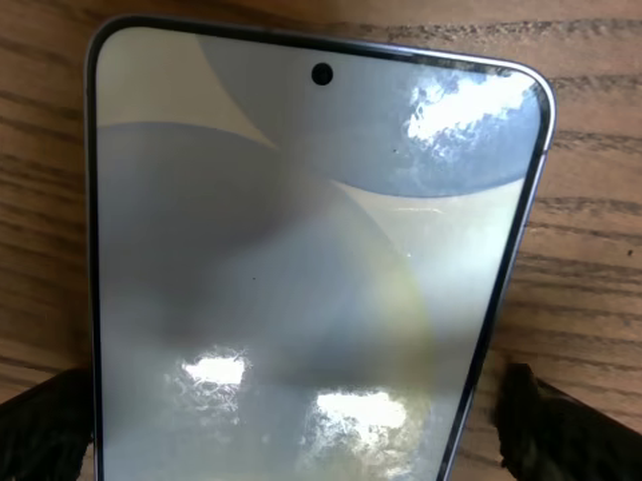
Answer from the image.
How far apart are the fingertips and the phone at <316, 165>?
5 centimeters

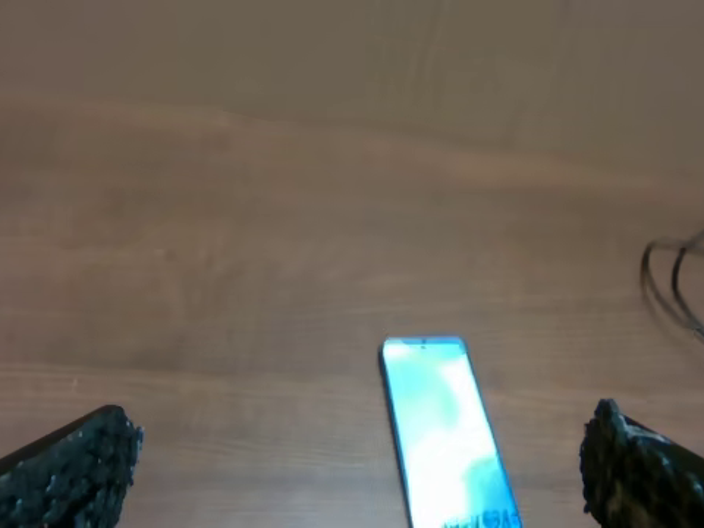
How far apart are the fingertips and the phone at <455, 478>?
27 centimeters

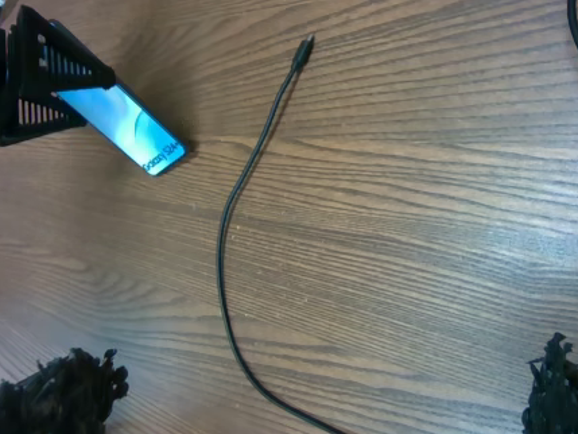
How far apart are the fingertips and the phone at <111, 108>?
41 centimeters

